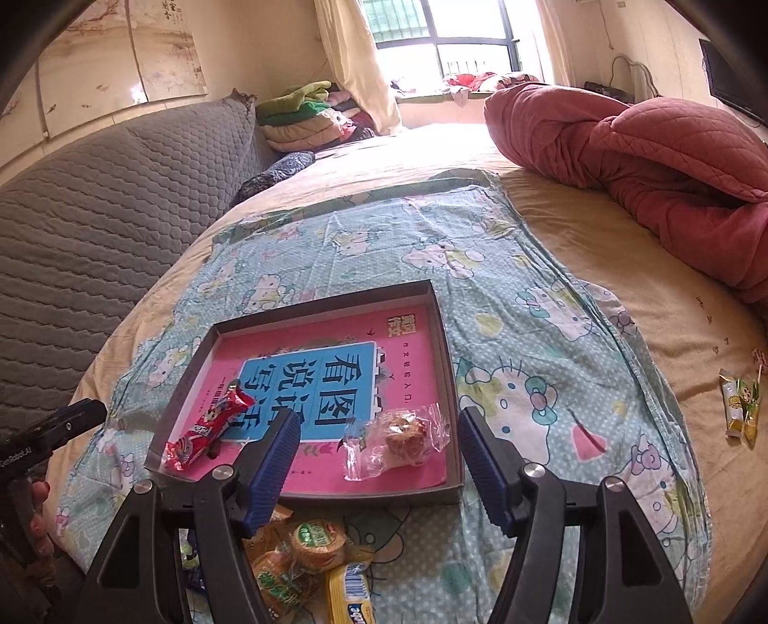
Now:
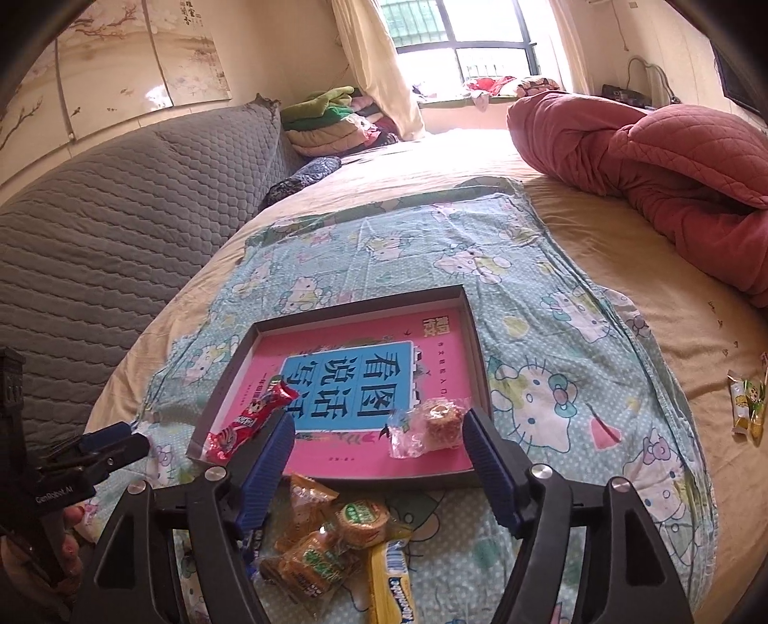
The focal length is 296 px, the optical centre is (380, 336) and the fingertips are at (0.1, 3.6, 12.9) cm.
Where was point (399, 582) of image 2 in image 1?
[360, 609]
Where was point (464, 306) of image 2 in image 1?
[432, 302]
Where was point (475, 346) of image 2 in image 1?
[443, 347]
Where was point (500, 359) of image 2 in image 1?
[471, 360]
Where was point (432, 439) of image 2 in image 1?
[393, 455]
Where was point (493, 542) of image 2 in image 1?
[463, 566]
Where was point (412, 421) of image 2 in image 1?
[370, 435]
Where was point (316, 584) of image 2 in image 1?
[272, 607]
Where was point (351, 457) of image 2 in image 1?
[307, 470]
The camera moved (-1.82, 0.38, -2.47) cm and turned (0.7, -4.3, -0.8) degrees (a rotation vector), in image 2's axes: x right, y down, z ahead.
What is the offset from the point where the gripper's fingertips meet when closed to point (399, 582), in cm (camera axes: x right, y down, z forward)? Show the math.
Match in image 1: (360, 609)
Lens distortion: too large to triangulate
Depth ≈ 14.2 cm
Right of the camera ≈ 1.2 cm
Down from the camera ≈ 16.0 cm
From the fingertips = (right, down, depth) − fingertips = (1.2, 16.0, 14.2) − (0.1, 3.6, 12.9) = (1.1, 12.4, 1.3) cm
If I closed now, would that point be between the fingertips? no
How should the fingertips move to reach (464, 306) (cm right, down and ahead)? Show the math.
Match in image 1: (432, 302)
Lens distortion: small
With the camera's turn undone = (432, 302) rotated by (-0.7, 4.3, 0.8) degrees = (456, 306)
Disparity in x = 456 − 464 = -8 px, too small to triangulate
Depth ≈ 33.3 cm
Right of the camera ≈ 9.8 cm
Down from the camera ≈ -3.5 cm
From the fingertips = (right, down, depth) − fingertips = (9.8, -3.5, 33.3) − (0.1, 3.6, 12.9) = (9.7, -7.1, 20.4) cm
If I closed now, would that point be between the fingertips? no
